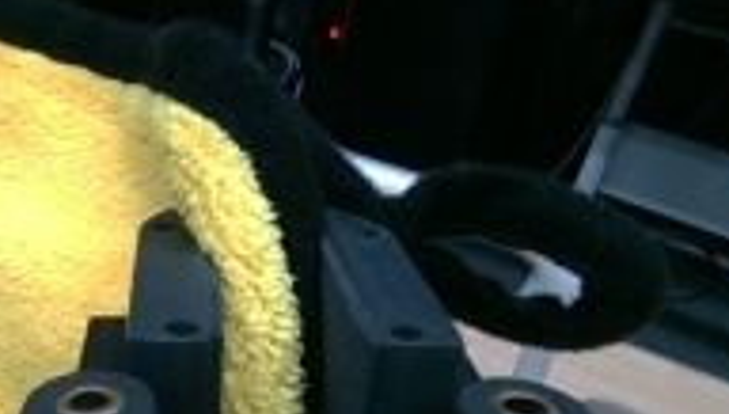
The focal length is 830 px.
Quick one: depth of the point at 685,313? Tell me briefly.
Depth: 1839 mm.

Quick one: depth of the point at 708,51? Tell me briefly.
Depth: 1800 mm.

Quick one: depth of the point at 556,412? Tell me briefly.
Depth: 75 mm.

Quick one: depth of the point at 39,123? Tell me briefly.
Depth: 113 mm.

